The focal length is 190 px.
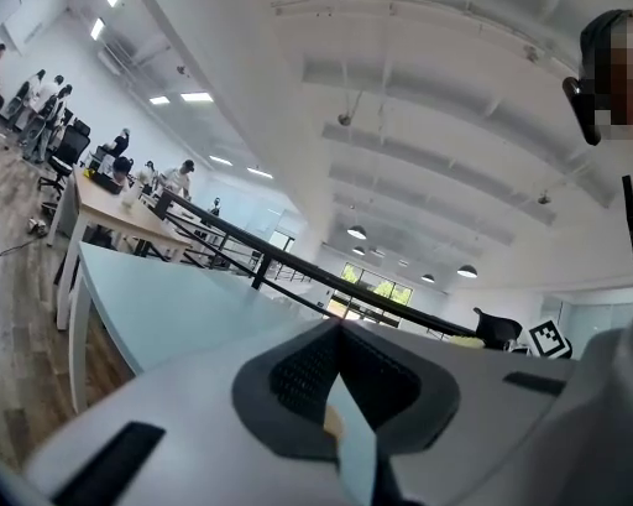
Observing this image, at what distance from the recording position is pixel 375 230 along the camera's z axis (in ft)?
19.801

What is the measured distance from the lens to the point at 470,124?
5.555ft

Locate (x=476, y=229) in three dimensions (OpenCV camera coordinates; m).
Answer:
(3.874, -0.477, 3.572)

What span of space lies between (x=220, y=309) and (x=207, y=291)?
0.138 metres

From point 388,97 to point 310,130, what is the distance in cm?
168.2

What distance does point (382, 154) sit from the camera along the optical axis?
3103 mm

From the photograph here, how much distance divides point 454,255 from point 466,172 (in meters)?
3.052

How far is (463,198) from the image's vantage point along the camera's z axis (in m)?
3.202

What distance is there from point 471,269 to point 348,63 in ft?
15.653

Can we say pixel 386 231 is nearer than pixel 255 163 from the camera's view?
No

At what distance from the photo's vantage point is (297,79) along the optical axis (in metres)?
2.127

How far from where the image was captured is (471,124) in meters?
1.628

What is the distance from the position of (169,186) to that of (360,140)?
3.545m

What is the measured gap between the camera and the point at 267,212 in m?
5.639

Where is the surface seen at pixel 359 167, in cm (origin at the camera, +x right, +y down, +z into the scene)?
(101.0, -206.1, 413.0)

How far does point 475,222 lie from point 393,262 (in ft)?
10.498

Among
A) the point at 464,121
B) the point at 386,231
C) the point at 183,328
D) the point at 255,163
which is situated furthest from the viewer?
the point at 386,231

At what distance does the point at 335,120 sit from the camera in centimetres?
292.2

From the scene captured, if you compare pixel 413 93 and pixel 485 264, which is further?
pixel 485 264

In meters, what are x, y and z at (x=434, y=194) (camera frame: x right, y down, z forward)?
(2.699, -1.296, 3.635)

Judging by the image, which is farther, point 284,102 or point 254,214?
point 254,214

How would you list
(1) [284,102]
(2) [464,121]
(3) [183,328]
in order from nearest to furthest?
(3) [183,328], (2) [464,121], (1) [284,102]

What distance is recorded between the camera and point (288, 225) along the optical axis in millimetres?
5782
